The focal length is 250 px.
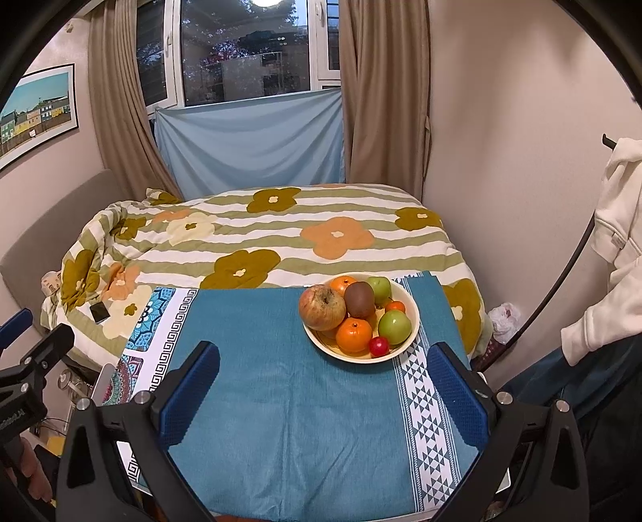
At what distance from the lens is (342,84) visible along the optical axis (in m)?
1.102

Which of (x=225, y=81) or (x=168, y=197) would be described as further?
(x=168, y=197)

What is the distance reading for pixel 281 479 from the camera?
0.763 feet

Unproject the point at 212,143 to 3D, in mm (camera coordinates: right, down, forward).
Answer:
(-727, -879, 1358)

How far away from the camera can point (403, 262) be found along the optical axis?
0.835 metres

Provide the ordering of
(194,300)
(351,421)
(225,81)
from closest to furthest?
(351,421) < (194,300) < (225,81)

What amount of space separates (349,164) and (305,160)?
301 mm

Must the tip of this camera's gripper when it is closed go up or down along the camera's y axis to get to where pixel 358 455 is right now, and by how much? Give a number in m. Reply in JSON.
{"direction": "down", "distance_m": 0.202}

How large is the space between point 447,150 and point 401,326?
1.150 m

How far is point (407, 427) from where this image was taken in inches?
11.11

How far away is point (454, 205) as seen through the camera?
110.6cm

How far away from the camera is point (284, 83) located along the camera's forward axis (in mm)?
1197

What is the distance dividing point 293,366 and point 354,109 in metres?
1.401

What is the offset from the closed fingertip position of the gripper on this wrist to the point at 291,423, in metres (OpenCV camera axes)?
(-0.043, 0.171, 0.168)

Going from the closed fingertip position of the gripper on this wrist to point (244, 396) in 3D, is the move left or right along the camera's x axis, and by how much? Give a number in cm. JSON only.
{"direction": "left", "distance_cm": 11.7}

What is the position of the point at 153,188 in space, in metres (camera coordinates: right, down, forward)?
(-1.261, -0.645, 1.452)

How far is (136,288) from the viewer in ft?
2.590

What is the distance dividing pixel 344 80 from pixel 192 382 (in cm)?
153.4

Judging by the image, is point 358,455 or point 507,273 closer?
point 358,455

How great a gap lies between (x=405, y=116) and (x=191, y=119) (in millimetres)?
1371

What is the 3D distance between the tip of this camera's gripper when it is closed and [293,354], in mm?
277

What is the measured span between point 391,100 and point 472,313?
1.262 metres

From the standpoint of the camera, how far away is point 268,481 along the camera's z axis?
0.751ft

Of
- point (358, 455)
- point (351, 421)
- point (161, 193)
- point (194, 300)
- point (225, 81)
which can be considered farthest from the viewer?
point (161, 193)

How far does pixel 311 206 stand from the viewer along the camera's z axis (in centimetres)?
115.5

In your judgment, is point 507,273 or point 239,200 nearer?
point 507,273

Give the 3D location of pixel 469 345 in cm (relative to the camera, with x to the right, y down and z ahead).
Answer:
(44.2, 21.2, 61.8)
